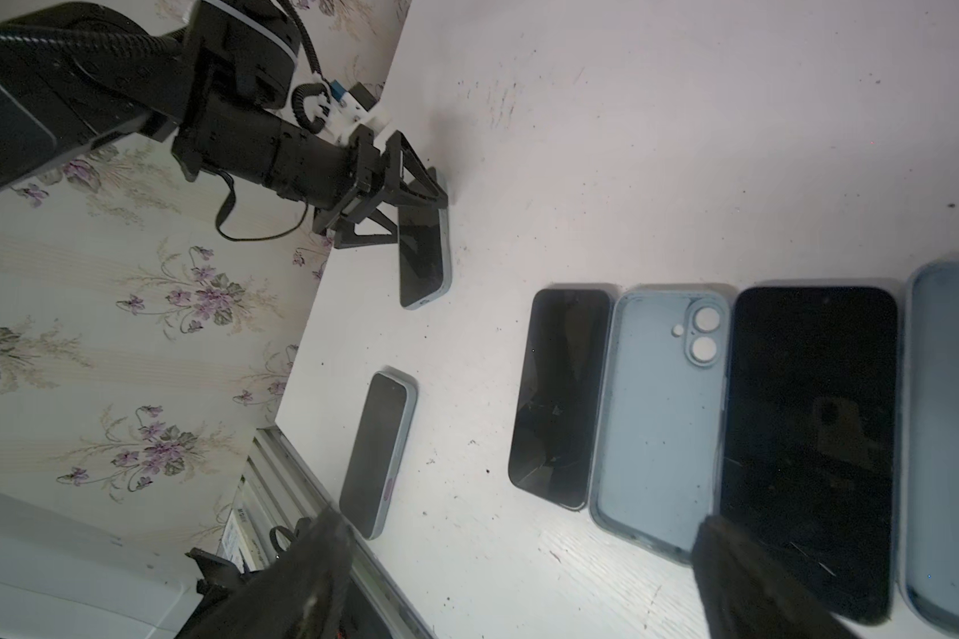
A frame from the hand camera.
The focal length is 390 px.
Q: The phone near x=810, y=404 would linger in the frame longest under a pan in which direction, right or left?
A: Right
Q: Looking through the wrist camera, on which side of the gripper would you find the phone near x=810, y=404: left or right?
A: Right
